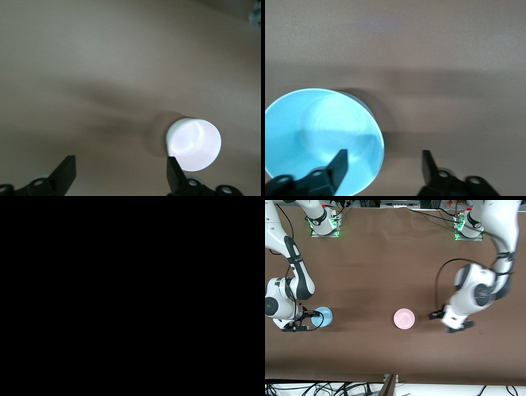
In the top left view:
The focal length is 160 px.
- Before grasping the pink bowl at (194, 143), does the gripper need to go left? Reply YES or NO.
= NO
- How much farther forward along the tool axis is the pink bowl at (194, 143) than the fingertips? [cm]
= 21.4
